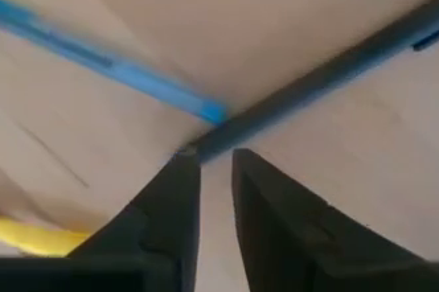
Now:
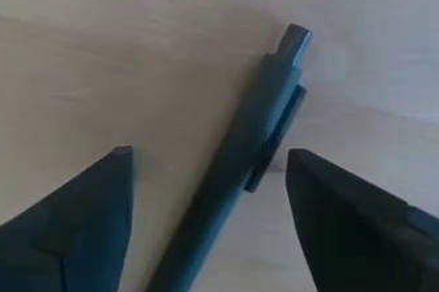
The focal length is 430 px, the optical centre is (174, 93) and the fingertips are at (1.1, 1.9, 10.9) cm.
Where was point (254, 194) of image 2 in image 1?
[421, 54]
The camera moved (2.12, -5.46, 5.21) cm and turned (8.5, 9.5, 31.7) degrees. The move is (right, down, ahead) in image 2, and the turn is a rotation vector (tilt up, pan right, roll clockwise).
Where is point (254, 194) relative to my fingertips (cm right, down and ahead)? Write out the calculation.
Match in image 1: (421, 54)
Lens distortion: small
Corrected for the turn = (421, 54) rotated by (-8.5, -9.5, -31.7) degrees = (298, 21)
Shift in y = 21 - 194 = -173 px
Pixels from centre = 21 - 93 = -72 px
Depth = (focal length * move down - pixels from centre * move ahead) / shift = (430 * (-5.46) - (-72) * 5.21) / (-173) = (-2347.8 - (-375.12)) / (-173) = -1972.68 / (-173) = 11.4 cm
Right of the camera = (x - centre x) * depth / focal length = (254 - 174) * 11.4 / 430 = 2.1 cm
Down from the camera = (y - centre y) * depth / focal length = (194 - 93) * 11.4 / 430 = 2.7 cm
Offset = (right, down, depth) - fingertips = (2.1, 2.7, 11.4) - (1.1, 1.9, 10.9) = (1.0, 0.8, 0.5) cm
Between the fingers? yes
